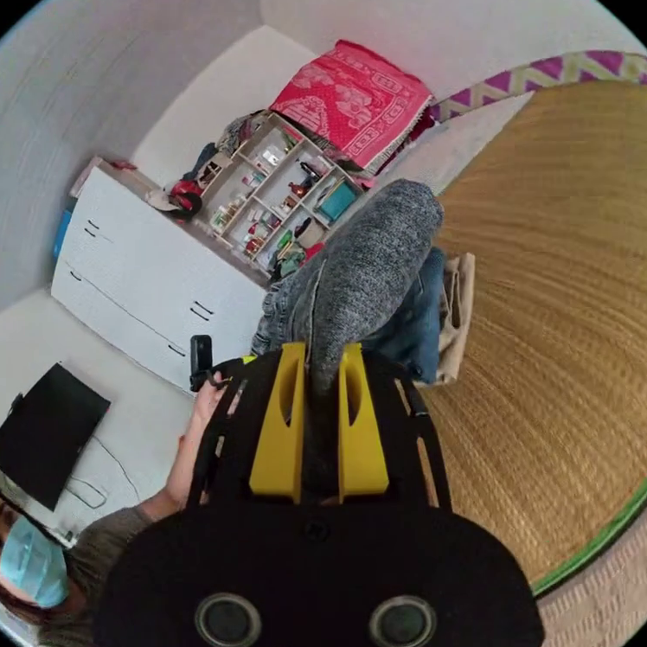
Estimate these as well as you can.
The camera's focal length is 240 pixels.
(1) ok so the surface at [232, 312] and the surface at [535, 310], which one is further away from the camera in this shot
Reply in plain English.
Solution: Probably the surface at [232, 312].
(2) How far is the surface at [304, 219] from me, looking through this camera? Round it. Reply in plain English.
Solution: Depth: 2.9 m.
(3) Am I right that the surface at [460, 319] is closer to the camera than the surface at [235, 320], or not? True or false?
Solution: true
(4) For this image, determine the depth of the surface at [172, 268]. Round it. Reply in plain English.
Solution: 2.2 m.
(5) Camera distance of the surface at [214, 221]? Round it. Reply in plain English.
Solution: Somewhere near 2.8 m.
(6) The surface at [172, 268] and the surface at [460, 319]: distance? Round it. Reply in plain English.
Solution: ~2.6 m
